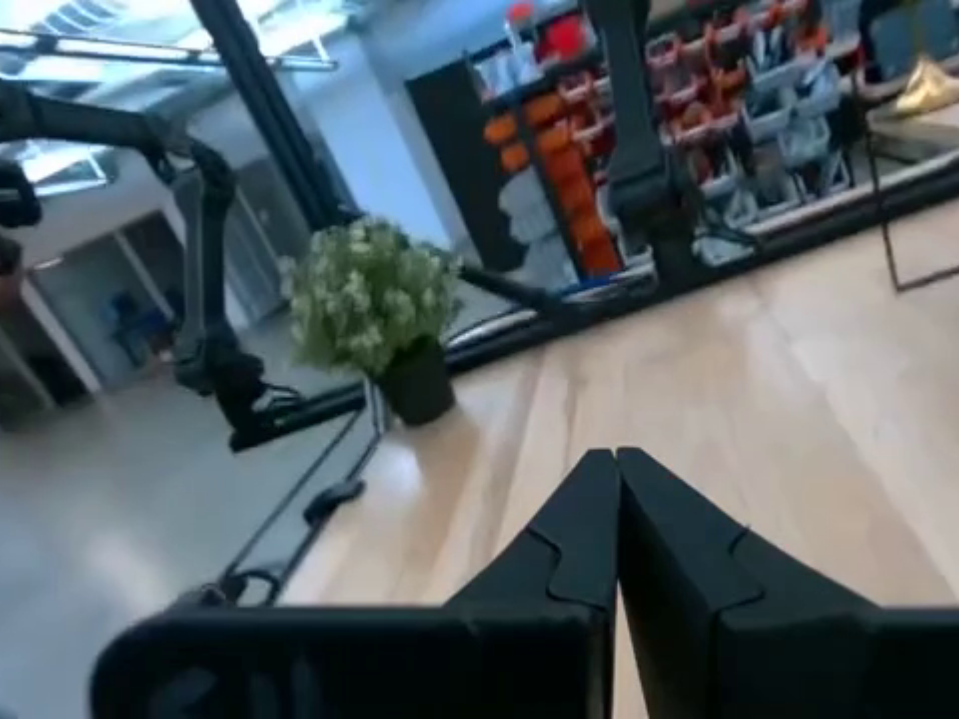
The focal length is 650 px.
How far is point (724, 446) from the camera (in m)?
0.441
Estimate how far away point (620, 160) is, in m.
0.717
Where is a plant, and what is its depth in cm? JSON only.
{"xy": [370, 286], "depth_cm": 61.5}
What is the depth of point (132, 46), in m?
4.120
